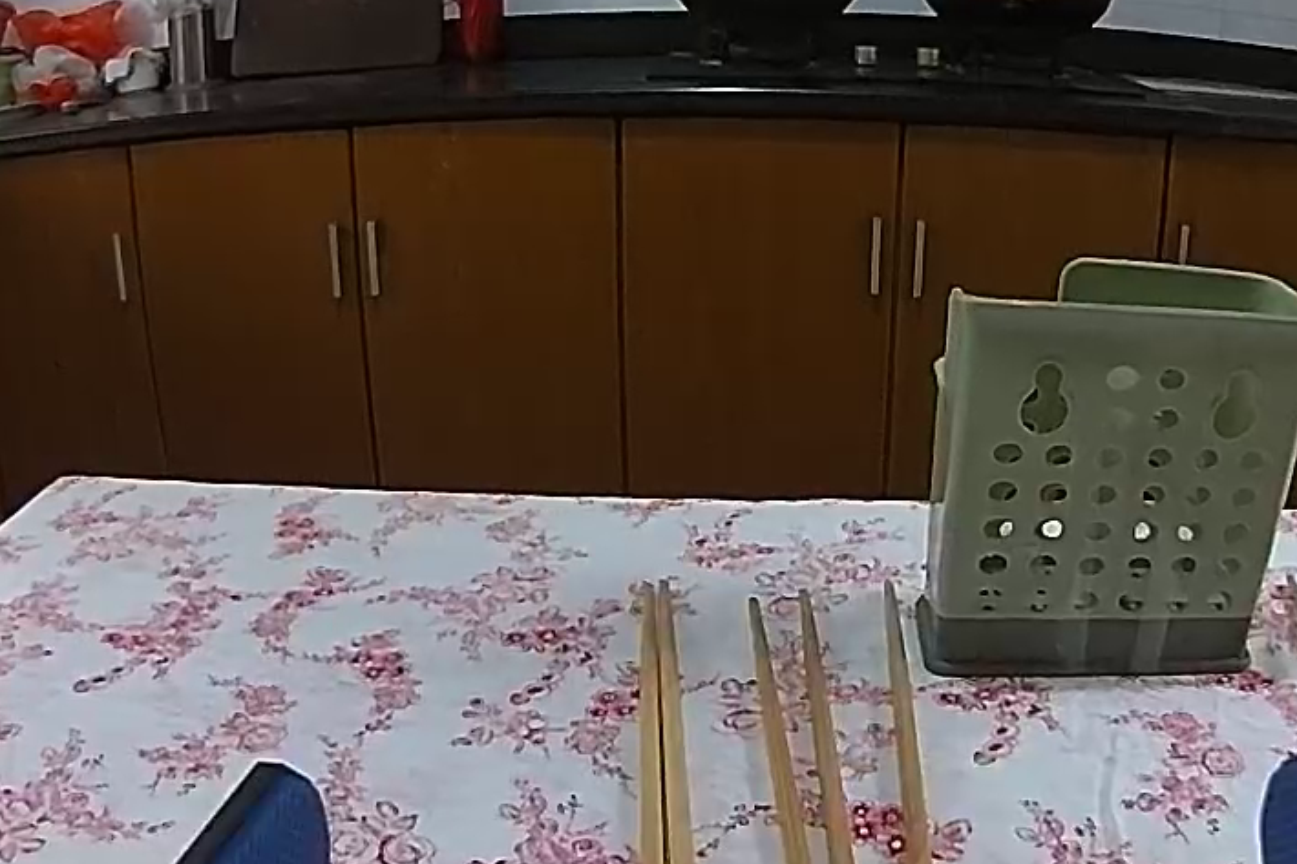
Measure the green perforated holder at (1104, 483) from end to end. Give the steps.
True size ~ 15.4 cm
Opposite edges: (1100, 675), (1144, 262)
Size in the image = sqrt((1144 - 1100)**2 + (675 - 262)**2) = 415 px
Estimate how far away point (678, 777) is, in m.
0.341
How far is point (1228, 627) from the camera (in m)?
0.401
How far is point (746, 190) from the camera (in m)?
1.467
